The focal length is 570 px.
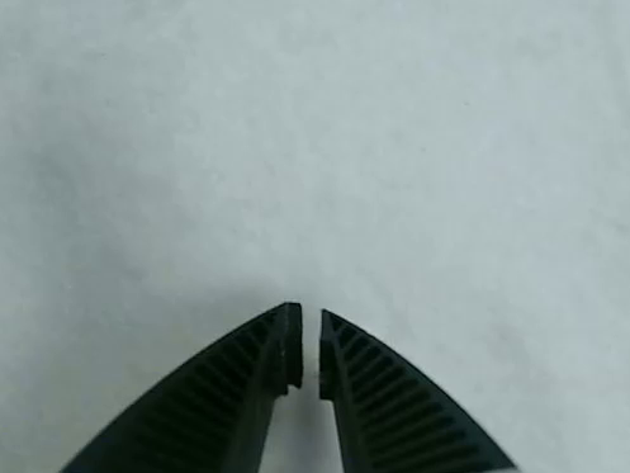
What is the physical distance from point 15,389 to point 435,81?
0.150 m

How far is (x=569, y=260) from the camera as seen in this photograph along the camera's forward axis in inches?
6.58

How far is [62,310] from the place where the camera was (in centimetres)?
16.5

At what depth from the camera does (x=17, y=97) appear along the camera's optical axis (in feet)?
0.570

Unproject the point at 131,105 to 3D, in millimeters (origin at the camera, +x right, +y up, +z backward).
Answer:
(-54, 38, -170)

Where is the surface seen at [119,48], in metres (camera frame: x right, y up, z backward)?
(-0.057, 0.055, -0.172)

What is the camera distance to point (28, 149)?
17.1 cm

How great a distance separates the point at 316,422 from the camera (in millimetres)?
156

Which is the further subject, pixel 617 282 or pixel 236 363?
pixel 617 282

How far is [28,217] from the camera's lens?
16.9 centimetres

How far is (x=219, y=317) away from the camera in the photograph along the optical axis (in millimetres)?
161

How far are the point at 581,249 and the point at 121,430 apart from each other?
0.136 m

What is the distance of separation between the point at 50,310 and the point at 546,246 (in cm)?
14.5

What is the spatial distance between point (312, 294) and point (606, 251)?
0.290 feet

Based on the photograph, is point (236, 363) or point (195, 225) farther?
point (195, 225)

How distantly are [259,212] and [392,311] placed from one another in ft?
0.156

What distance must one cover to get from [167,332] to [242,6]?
0.098 meters

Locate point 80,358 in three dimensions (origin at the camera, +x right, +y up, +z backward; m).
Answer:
(-0.066, -0.034, -0.163)

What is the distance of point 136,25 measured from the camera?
0.173 m

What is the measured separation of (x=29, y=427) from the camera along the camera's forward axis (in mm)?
162

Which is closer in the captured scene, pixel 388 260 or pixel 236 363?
pixel 236 363
